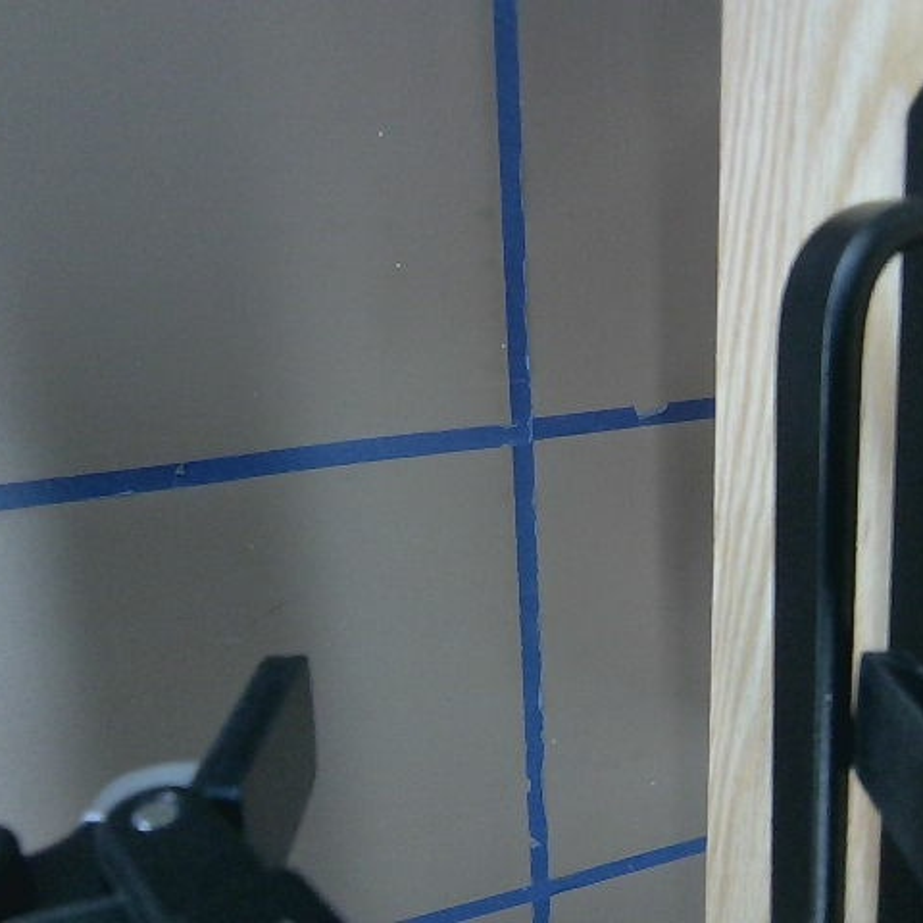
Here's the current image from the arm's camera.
**Question:** what move, relative to the hand itself, reaches the handle bar at (818, 577)
Report lengths in cm. Reply in plain English.
**Answer:** To touch the handle bar at (818, 577), the robot must shift its gripper 3.6 cm to the right, 2.4 cm up and 1.5 cm back.

